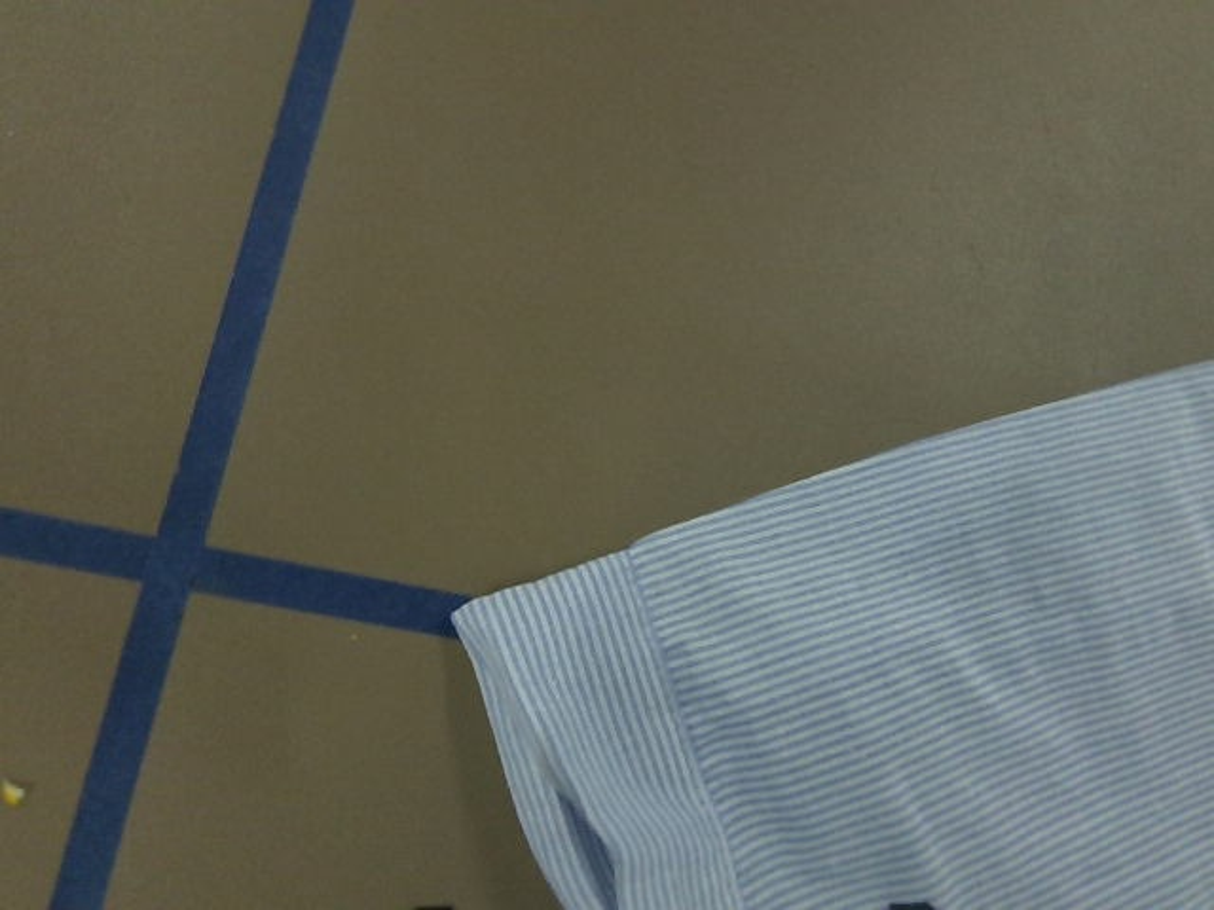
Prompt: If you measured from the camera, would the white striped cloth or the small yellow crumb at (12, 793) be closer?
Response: small yellow crumb

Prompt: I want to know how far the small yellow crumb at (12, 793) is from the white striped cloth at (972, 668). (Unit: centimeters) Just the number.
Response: 21.5

